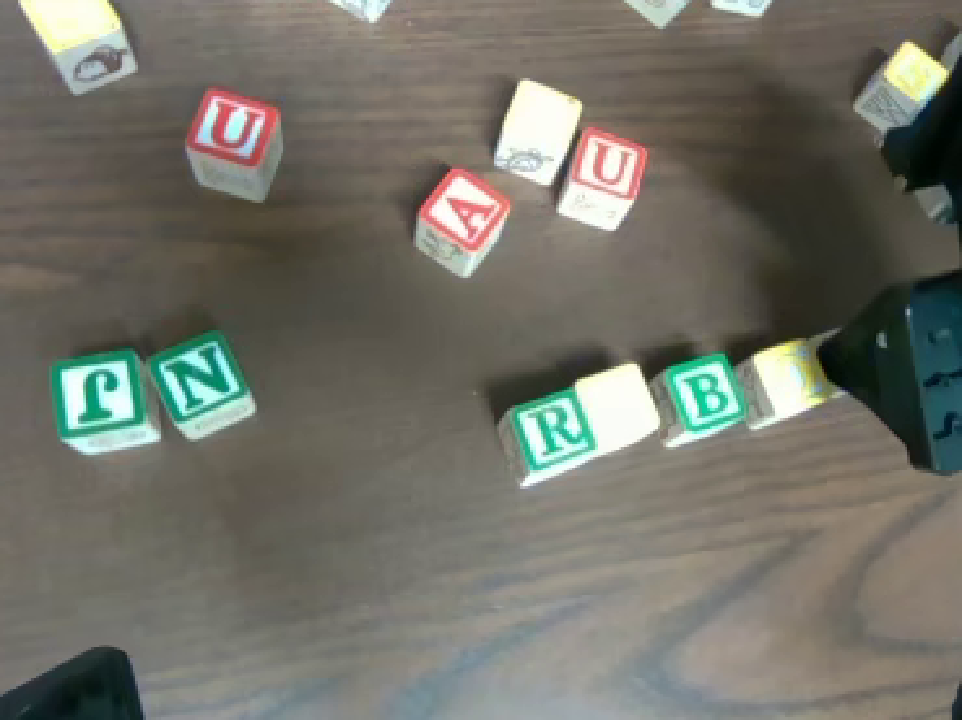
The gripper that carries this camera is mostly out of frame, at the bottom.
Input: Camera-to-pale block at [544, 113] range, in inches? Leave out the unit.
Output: 14.8
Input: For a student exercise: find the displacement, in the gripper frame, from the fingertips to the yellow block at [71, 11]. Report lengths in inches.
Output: 7.6 to the left / 2.5 up / 12.0 forward
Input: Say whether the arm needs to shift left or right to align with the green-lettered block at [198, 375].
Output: left
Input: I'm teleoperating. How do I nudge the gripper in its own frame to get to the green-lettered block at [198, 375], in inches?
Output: 5.1 to the left / 2.3 down / 8.6 forward
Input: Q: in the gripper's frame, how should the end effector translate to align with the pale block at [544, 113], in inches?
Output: 0.1 to the right / 0.8 up
